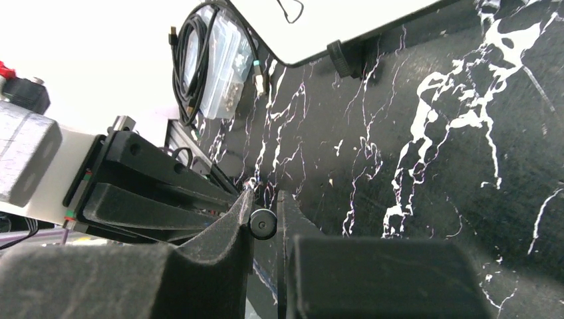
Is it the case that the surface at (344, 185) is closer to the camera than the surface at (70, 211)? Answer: No
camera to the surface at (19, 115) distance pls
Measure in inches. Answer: 5.0
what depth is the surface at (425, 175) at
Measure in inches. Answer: 8.3
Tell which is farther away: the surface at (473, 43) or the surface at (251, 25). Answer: surface at (251, 25)
